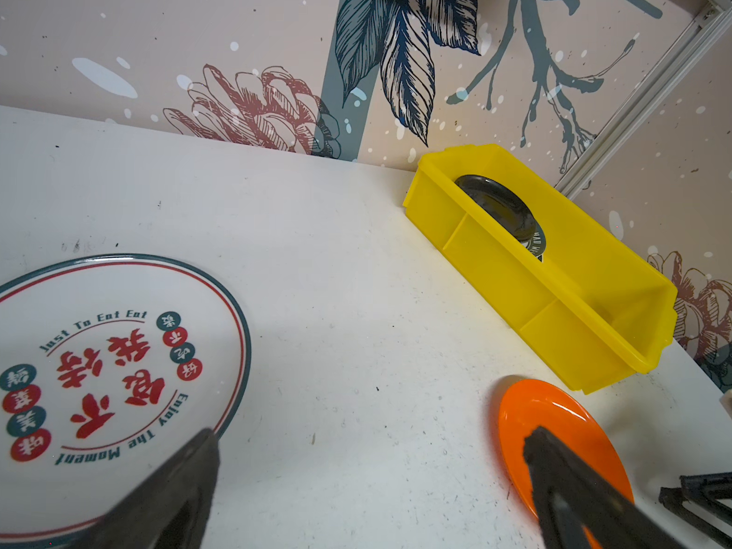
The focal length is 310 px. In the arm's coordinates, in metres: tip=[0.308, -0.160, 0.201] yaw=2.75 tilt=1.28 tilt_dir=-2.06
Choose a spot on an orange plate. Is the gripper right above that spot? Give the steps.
Orange plate: pixel (535, 404)
Going straight down, the gripper lands at: (277, 539)
Gap right in the image ≈ 0.267 m
Gap up in the image ≈ 0.120 m
Image right, in the arm's axes = (cos(yaw), sin(yaw)) = (cos(2.75), sin(2.75)) = (-0.924, 0.382)
Image up, in the arm's axes = (-sin(yaw), cos(yaw)) = (-0.382, -0.924)
Move = gap right × image right + gap up × image up = 0.267 × (-0.924, 0.382) + 0.120 × (-0.382, -0.924) = (-0.293, -0.009) m
New position = tip + move = (0.308, -0.160) + (-0.293, -0.009) = (0.015, -0.169) m
Length of the move = √((-0.293)² + (-0.009)²) = 0.293 m
Lined up (within 0.02 m)? 0.293 ≥ 0.02, so no
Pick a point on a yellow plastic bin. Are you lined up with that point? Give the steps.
Yellow plastic bin: pixel (578, 327)
Going straight down, the gripper lands at: (277, 539)
Gap right in the image ≈ 0.297 m
Gap up in the image ≈ 0.179 m
Image right, in the arm's axes = (cos(yaw), sin(yaw)) = (cos(2.75), sin(2.75)) = (-0.924, 0.382)
Image up, in the arm's axes = (-sin(yaw), cos(yaw)) = (-0.382, -0.924)
Move = gap right × image right + gap up × image up = 0.297 × (-0.924, 0.382) + 0.179 × (-0.382, -0.924) = (-0.343, -0.052) m
New position = tip + move = (0.308, -0.160) + (-0.343, -0.052) = (-0.035, -0.212) m
Length of the move = √((-0.343)² + (-0.052)²) = 0.347 m
Lined up (within 0.02 m)? 0.347 ≥ 0.02, so no
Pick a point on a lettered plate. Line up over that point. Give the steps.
Lettered plate: pixel (92, 362)
Going straight down, the gripper lands at: (277, 539)
Gap right in the image ≈ -0.161 m
Gap up in the image ≈ 0.094 m
Image right, in the arm's axes = (cos(yaw), sin(yaw)) = (cos(2.75), sin(2.75)) = (-0.924, 0.382)
Image up, in the arm's axes = (-sin(yaw), cos(yaw)) = (-0.382, -0.924)
Move = gap right × image right + gap up × image up = -0.161 × (-0.924, 0.382) + 0.094 × (-0.382, -0.924) = (0.113, -0.148) m
New position = tip + move = (0.308, -0.160) + (0.113, -0.148) = (0.421, -0.308) m
Length of the move = √(0.113² + (-0.148)²) = 0.186 m
Lined up before the move (within 0.02 m)? 0.186 ≥ 0.02, so no
